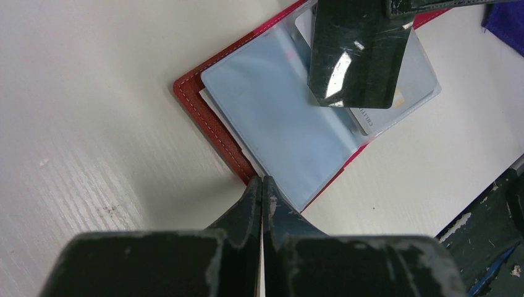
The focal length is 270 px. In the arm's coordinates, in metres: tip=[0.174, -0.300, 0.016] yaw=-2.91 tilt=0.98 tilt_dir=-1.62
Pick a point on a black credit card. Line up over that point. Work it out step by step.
Black credit card: at (358, 52)
Spot straight below the gripper: (257, 181)
Offset right in the image: about 0.050 m
Offset up in the image: about 0.073 m
Image right, in the arm's axes = (cos(yaw), sin(yaw)) = (cos(-2.91), sin(-2.91)) = (-0.973, -0.230)
Image up, in the arm's axes = (-sin(yaw), cos(yaw)) = (0.230, -0.973)
Move = offset right * image right + offset up * image up = 0.050 * (-0.973, -0.230) + 0.073 * (0.230, -0.973) = (-0.032, -0.083) m
Goal = tip + move = (0.174, -0.300) + (-0.032, -0.083) = (0.142, -0.383) m
Distance to move = sqrt((-0.032)^2 + (-0.083)^2) = 0.089 m
Lined up before moving (within 0.02 m)? 0.089 >= 0.02, so no
